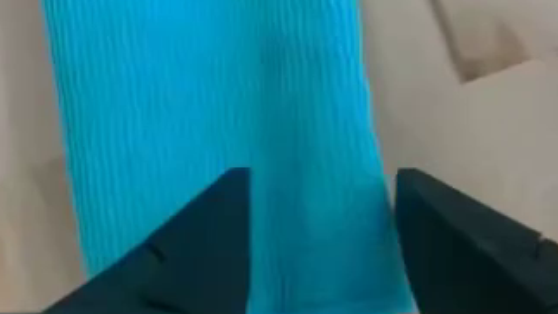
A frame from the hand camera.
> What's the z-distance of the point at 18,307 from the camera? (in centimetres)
I'd say 15.9 centimetres.
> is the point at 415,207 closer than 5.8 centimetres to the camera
Nope
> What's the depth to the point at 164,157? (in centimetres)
Around 13.2 centimetres.
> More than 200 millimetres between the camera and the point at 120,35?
Nope
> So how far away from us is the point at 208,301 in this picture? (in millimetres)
68 millimetres, roughly.
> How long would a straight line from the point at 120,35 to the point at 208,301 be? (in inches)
Best guess: 3.4 inches.
